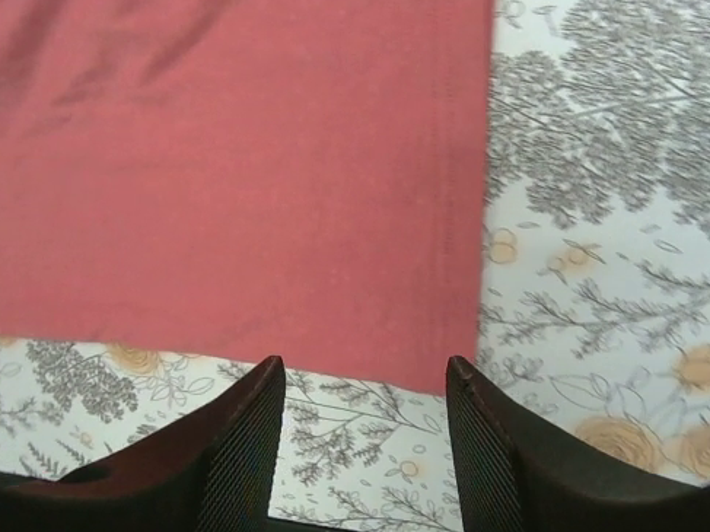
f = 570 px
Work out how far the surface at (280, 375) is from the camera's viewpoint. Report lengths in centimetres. Roughly 14.2 centimetres.
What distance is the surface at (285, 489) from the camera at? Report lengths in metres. 0.320 metres, roughly.
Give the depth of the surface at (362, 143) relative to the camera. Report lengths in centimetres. The depth is 24.8 centimetres.
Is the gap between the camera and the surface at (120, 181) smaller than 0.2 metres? Nope
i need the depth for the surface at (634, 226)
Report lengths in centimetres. 21.8 centimetres or so.
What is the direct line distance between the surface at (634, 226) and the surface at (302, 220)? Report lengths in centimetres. Around 14.2 centimetres.
